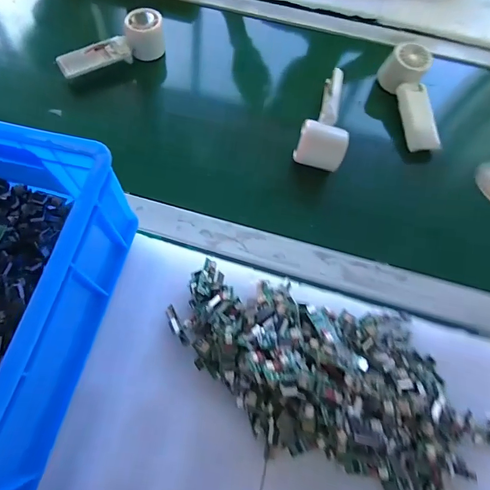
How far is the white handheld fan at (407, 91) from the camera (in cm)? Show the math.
Opposite edges: (403, 42), (413, 153)
Real span ≈ 16.3 cm
Apparent span = sqrt((413 - 403)^2 + (153 - 42)^2) = 111 px
Focal length ≈ 350 px
Distance from the camera = focal length * real span / apparent span = 350 * 16.3 / 111 = 51.4 cm
